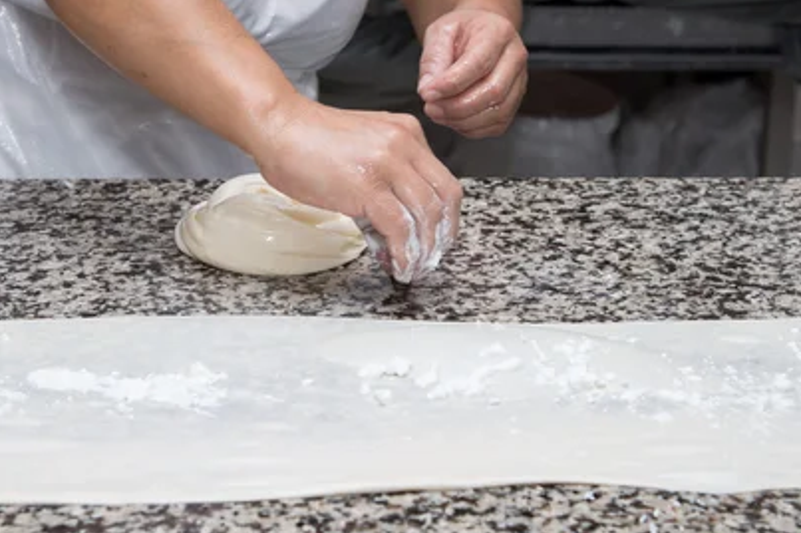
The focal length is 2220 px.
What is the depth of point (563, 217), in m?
1.981
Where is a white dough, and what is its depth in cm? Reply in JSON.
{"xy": [267, 233], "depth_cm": 182.6}
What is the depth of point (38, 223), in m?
1.938
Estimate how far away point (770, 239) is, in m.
1.941
